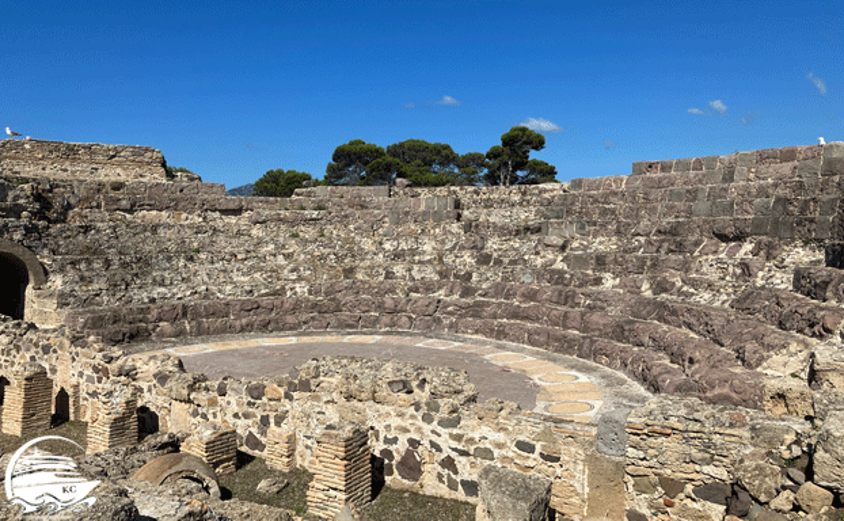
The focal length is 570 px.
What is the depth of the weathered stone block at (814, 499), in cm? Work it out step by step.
Opposite edges: (797, 490), (830, 506)
Real span ≈ 25.6 cm
Span in the image = √((830 - 797)² + (506 - 490)²) = 37 px
Distance from the camera = focal length × real span / span in the image = 570 × 25.6 / 37 = 394.4 cm
